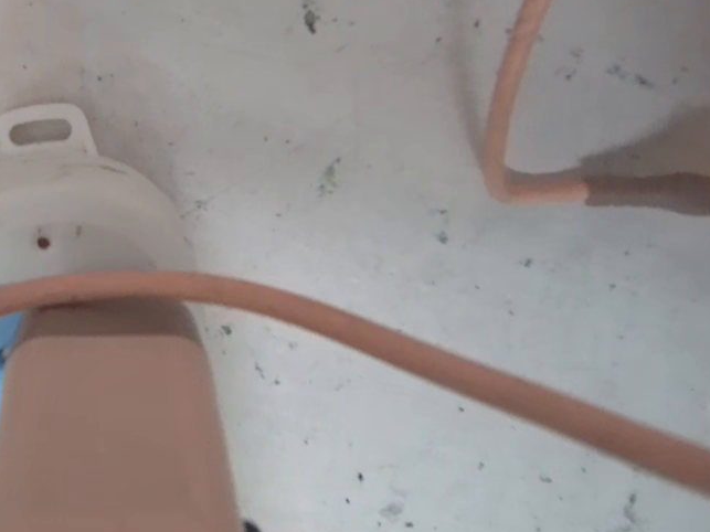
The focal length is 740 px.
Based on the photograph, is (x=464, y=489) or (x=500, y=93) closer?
(x=500, y=93)

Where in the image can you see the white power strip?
(54, 211)

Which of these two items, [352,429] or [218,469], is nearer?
[218,469]

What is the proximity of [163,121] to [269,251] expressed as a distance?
0.033 metres

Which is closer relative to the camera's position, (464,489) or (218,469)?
(218,469)

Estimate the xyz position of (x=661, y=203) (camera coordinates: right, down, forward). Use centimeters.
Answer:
(5.7, -1.3, 17.6)

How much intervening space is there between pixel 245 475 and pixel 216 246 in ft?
0.156

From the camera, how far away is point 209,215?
0.148 metres

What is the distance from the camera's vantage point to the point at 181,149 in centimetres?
14.2

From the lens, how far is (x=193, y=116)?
0.465 feet

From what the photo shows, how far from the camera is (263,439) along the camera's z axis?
165mm

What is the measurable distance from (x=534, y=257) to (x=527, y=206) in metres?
0.010

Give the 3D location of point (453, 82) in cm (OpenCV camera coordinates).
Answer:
(1.8, -3.5, 15.8)

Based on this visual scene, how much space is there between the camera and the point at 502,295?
17.4 cm

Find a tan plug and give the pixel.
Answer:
(107, 465)

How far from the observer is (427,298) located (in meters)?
0.169

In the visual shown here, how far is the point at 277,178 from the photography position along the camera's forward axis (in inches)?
5.94

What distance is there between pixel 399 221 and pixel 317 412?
0.041 m

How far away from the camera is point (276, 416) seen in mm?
165
